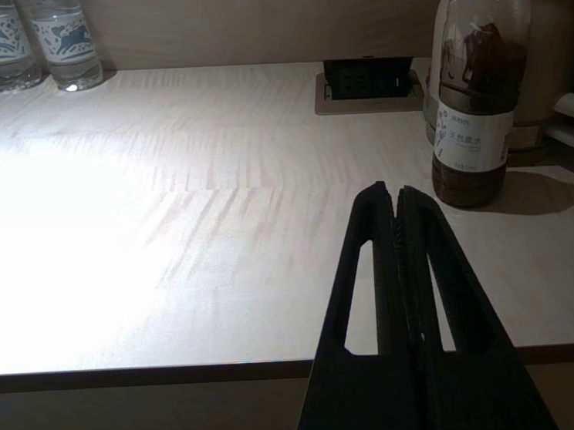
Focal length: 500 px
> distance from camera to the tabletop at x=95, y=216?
468 millimeters.
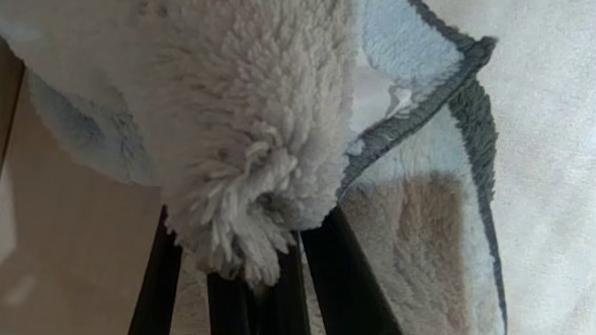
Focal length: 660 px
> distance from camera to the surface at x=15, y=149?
200 millimeters.
